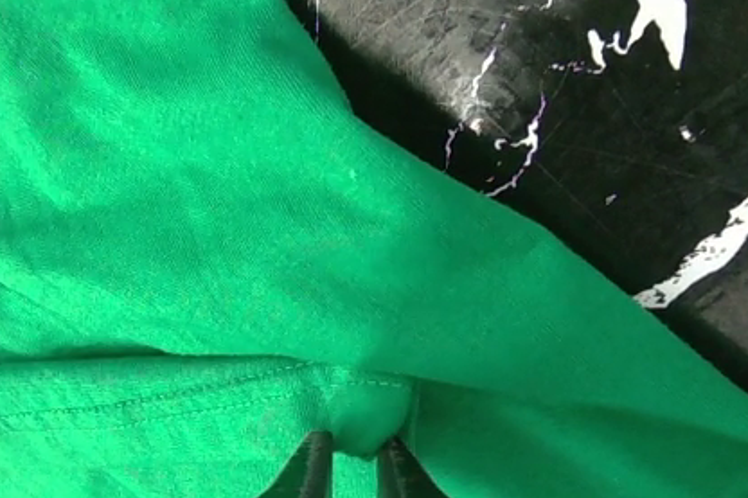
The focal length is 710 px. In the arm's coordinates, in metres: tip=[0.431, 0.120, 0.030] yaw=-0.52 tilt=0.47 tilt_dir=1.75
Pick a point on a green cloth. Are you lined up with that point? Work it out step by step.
Green cloth: pixel (105, 249)
Where the gripper would land: (353, 448)
Error right in the picture ≈ -0.056 m
Error up in the picture ≈ 0.037 m
Picture right, in the arm's axes = (cos(yaw), sin(yaw)) = (cos(-0.52), sin(-0.52)) = (0.868, -0.497)
Picture up, in the arm's axes = (-sin(yaw), cos(yaw)) = (0.497, 0.868)
Move = error right * picture right + error up * picture up = -0.056 * (0.868, -0.497) + 0.037 * (0.497, 0.868) = (-0.030, 0.060) m
Target = tip + move = (0.431, 0.120) + (-0.030, 0.060) = (0.401, 0.180) m
Length of the move = sqrt((-0.030)^2 + 0.060^2) = 0.067 m
Lined up (within 0.02 m)? 0.067 >= 0.02, so no
